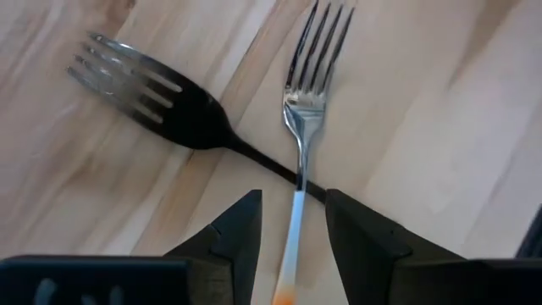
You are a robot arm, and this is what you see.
Relative to where the hand is now, is the black fork @ (170,114) left or right? left
In the wrist cam, what up/down offset separates the end effector's pointing axis from the black fork @ (170,114), in m? Count up as positive. 0.034
Sideways distance, fingertips to the orange-handled fork @ (301,161), in m? Count right as positive. 0.003
From the wrist camera's point of view, how high or low is the orange-handled fork @ (301,161) relative to the gripper's aim, in m? Count up as positive. 0.009
Along the line the hand is pointing, how far ahead of the fingertips does the black fork @ (170,114) lie, in m? 0.007
